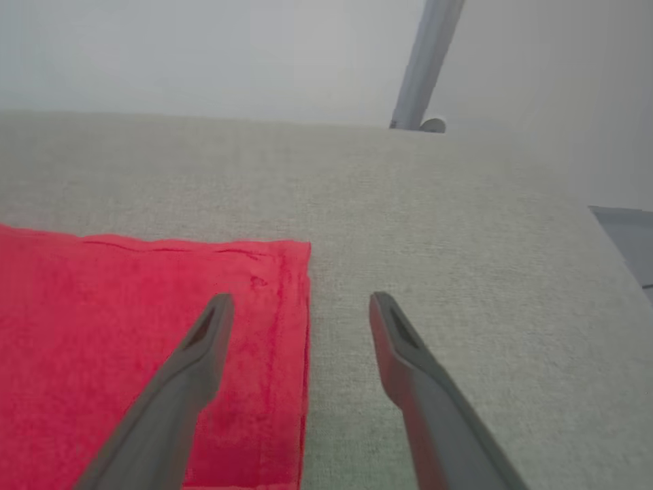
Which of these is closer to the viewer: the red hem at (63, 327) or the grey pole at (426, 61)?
red hem
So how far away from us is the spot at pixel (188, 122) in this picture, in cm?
31.0
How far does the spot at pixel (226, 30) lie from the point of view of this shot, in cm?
40.6
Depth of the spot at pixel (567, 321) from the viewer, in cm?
22.4
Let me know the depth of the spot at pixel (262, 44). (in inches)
16.7
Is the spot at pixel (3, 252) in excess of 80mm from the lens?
yes
